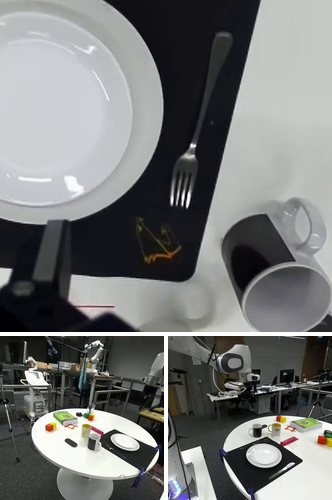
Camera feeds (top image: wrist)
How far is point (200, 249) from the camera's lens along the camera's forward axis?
0.613 metres

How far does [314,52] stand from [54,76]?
252mm

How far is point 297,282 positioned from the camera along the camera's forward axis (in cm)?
52.4

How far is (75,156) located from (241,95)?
0.581 feet

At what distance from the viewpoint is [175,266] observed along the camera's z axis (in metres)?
0.617

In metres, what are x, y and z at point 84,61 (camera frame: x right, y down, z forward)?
(-0.077, -0.097, 0.492)

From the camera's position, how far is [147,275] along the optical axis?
24.28 inches

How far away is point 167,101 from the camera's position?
0.533m

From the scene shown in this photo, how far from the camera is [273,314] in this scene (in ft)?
1.713

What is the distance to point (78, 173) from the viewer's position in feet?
1.734

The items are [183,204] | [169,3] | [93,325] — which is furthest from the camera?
[183,204]

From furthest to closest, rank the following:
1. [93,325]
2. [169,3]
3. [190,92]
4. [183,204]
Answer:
[183,204]
[190,92]
[169,3]
[93,325]

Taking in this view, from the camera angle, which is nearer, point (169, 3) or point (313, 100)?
point (169, 3)

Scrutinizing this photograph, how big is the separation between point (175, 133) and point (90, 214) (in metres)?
0.127

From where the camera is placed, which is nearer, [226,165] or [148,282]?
[226,165]

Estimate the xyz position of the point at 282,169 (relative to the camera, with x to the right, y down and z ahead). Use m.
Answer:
(0.123, 0.003, 0.584)

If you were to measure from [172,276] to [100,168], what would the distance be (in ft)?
0.572

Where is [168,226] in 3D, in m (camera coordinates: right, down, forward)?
(0.002, 0.068, 0.593)

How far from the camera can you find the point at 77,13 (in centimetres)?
47.3

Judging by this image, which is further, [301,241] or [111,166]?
[301,241]

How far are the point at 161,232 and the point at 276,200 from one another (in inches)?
5.15

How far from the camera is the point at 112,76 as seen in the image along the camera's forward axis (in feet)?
1.633

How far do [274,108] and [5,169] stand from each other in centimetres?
27.9
